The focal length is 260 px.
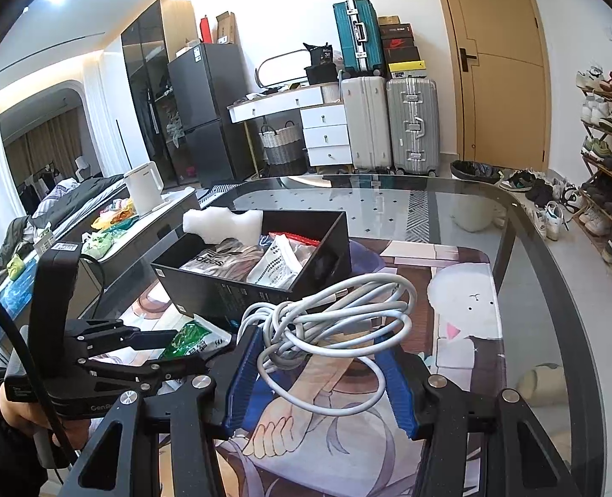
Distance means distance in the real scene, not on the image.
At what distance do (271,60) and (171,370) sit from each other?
2517mm

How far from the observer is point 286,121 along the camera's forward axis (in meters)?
2.26

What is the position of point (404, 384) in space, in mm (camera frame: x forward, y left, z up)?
(71, -31, -44)

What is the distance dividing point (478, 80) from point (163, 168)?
131.29 inches

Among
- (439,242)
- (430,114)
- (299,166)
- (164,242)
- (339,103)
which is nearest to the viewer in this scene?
(439,242)

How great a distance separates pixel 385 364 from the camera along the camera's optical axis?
92 mm

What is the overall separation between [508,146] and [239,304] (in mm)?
2519

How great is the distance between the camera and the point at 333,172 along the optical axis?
2.01 meters

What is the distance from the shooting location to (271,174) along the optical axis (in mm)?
2207

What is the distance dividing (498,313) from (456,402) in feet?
0.62

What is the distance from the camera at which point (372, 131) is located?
166.4 cm

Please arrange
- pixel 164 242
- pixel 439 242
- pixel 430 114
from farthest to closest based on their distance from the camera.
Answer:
pixel 430 114 > pixel 164 242 > pixel 439 242

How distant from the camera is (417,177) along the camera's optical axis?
524 millimetres

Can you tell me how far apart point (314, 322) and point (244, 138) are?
2451mm

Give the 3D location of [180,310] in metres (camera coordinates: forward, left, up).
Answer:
(0.268, 0.146, -0.069)

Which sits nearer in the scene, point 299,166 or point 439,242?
point 439,242

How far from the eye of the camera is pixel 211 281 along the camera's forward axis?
0.20 metres

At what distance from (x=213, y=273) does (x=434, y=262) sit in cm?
23.8

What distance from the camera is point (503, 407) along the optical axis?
49 mm

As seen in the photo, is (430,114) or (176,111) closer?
(430,114)

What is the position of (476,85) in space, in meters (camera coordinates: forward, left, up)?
(1.475, -1.367, 1.397)

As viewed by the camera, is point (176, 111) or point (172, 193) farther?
point (176, 111)

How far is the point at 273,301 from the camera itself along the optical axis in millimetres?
175
